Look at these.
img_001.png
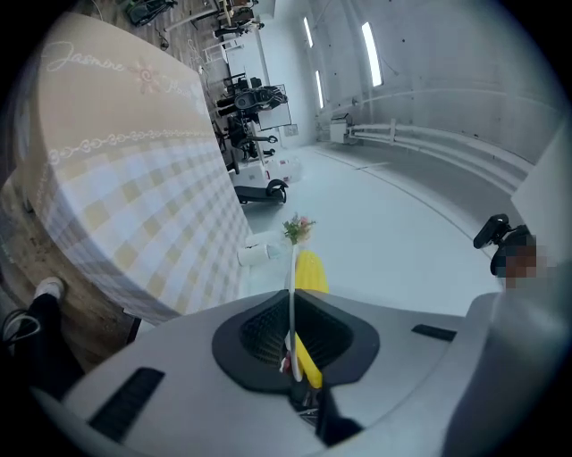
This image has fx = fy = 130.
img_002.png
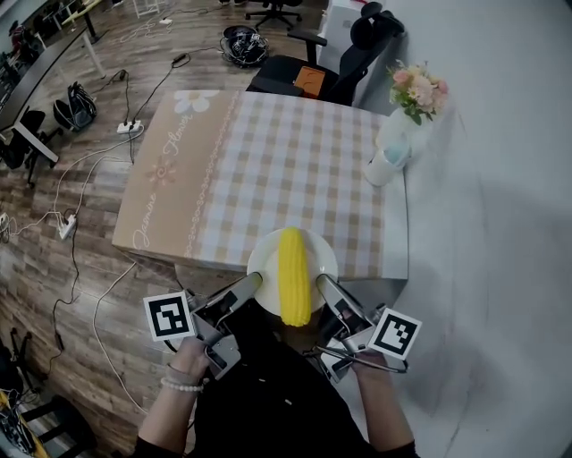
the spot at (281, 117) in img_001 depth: 3176 mm.
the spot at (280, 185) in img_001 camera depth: 1057 mm.
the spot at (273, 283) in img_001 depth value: 581 mm.
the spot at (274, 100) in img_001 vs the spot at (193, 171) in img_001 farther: The spot at (274, 100) in img_001.
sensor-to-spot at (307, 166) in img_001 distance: 2177 mm.
